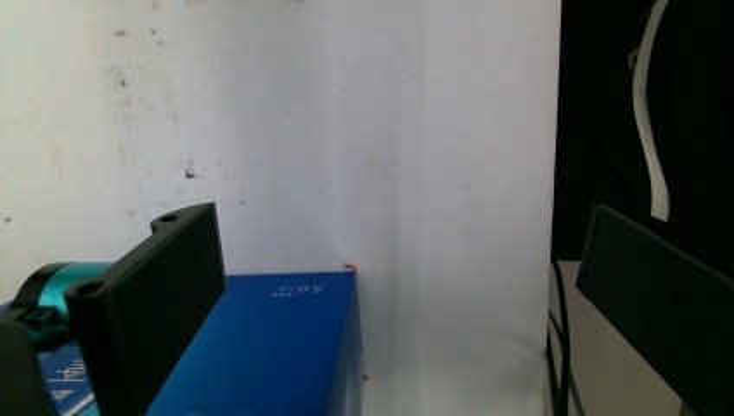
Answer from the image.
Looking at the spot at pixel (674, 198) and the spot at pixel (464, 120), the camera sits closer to the spot at pixel (464, 120).
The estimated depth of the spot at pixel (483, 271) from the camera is 11.0 in.
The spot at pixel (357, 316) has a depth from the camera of 10.9 in.
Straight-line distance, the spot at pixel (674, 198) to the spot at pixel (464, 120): 9.1 in.
